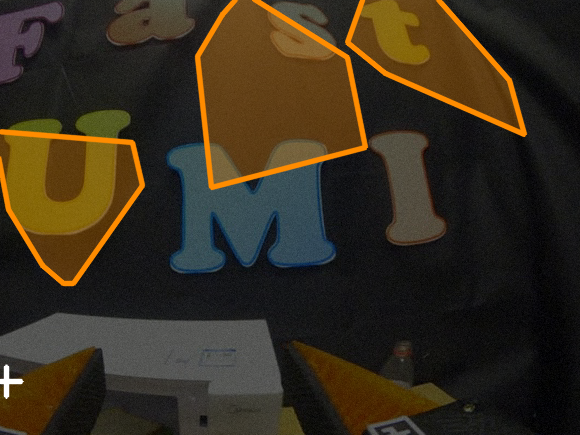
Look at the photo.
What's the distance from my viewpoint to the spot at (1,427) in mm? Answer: ~54 millimeters
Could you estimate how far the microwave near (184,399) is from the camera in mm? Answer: ~332 millimeters
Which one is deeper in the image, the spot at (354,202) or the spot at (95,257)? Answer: The spot at (354,202)
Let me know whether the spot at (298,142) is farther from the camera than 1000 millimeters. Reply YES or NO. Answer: NO
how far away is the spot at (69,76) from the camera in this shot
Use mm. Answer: ~670 millimeters
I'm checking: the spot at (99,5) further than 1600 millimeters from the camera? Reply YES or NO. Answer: NO
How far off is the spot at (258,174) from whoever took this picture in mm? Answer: ~733 millimeters
